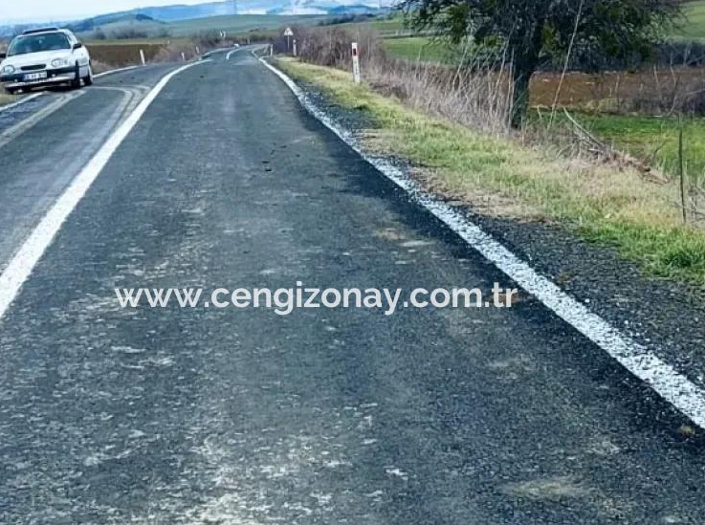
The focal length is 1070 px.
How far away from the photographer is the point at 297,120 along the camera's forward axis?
14.8m

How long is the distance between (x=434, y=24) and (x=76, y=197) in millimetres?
25784

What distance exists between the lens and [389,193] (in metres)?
8.56

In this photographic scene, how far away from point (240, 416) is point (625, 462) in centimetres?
138

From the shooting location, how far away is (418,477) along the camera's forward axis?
3.37 metres

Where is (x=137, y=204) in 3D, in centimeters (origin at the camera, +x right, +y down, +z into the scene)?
(-171, -46, 845)

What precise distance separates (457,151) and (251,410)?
7163mm

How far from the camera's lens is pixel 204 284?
5876 mm

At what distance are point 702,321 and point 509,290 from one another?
3.30 ft

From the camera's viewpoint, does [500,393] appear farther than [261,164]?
No

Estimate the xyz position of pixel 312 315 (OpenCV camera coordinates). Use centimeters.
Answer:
(-20, 26, 526)

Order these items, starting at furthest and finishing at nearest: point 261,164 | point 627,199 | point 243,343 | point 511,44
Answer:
point 511,44 → point 261,164 → point 627,199 → point 243,343

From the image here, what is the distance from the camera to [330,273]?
6.00m

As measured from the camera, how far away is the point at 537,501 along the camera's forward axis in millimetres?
3197

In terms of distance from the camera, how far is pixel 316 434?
375cm

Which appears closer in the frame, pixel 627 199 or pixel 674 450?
pixel 674 450

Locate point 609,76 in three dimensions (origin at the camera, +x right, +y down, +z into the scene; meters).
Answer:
(8.30, -6.02, 35.07)

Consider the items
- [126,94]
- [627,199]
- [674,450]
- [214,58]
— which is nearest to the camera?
[674,450]

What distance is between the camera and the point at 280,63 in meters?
36.6

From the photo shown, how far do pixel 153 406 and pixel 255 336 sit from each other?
984 mm

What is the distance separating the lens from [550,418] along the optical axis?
3.84 m

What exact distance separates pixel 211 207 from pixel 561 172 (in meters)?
3.23

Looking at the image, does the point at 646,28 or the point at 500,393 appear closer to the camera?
the point at 500,393
